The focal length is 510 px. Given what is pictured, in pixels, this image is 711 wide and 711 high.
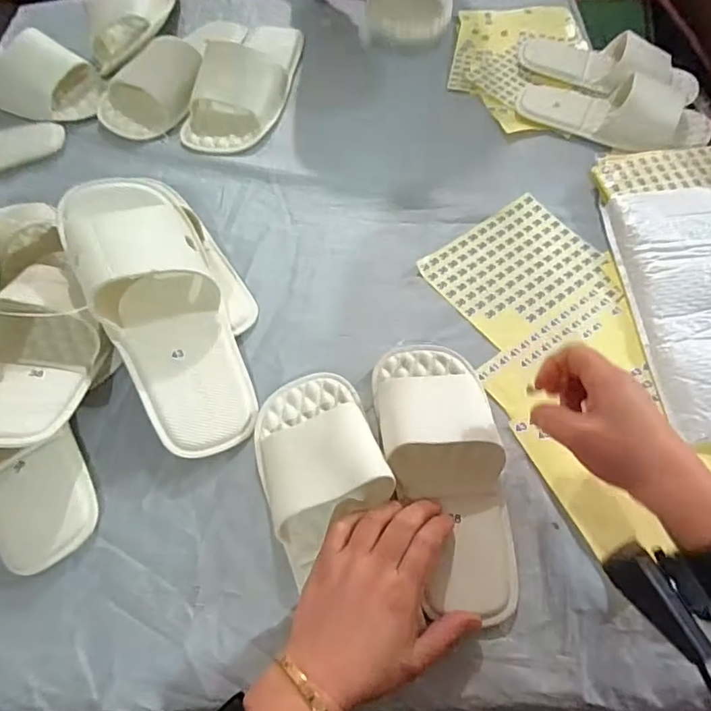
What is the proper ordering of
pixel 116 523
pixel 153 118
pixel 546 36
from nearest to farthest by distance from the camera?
pixel 116 523 < pixel 153 118 < pixel 546 36

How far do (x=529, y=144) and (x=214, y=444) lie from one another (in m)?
0.51

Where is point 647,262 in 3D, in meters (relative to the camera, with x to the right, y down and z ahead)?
(0.288, -0.091, 0.506)

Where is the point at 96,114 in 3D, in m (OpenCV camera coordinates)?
(-0.337, -0.313, 0.667)

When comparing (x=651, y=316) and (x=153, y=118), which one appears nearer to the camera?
(x=651, y=316)

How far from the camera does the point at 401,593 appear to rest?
1.136 ft

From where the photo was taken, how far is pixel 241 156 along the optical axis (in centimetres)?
63.6

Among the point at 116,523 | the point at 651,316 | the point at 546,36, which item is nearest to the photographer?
the point at 116,523

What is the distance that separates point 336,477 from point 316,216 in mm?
322

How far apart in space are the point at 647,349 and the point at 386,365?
9.57 inches

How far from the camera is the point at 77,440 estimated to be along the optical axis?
0.46m

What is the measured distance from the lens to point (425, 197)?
595mm

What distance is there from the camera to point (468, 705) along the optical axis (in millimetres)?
359

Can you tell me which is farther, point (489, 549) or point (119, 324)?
point (119, 324)

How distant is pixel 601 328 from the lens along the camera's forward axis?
498mm

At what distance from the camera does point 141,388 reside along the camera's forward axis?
441mm

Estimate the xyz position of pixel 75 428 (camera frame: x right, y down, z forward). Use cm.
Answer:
(-25.4, 6.6, 46.6)

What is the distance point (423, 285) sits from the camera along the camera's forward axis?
0.54 m

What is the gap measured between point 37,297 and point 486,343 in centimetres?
40.6

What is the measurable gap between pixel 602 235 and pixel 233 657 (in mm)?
531

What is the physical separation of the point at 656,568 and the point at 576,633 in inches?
3.59

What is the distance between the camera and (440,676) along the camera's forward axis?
14.28 inches

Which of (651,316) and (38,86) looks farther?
(38,86)
